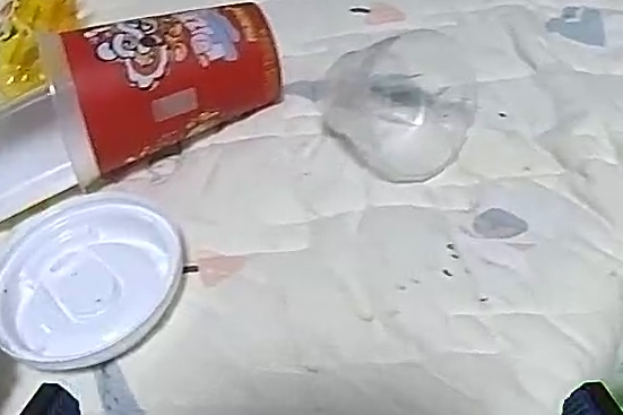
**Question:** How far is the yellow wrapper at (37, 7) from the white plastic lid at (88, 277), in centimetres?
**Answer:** 22.9 cm

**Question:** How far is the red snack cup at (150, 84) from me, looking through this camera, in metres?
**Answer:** 0.322 m

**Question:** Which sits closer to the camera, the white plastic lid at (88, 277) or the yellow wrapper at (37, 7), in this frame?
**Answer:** The white plastic lid

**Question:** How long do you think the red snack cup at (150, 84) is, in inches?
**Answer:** 4.3 in

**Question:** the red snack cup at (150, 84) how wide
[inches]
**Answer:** 2.5 in

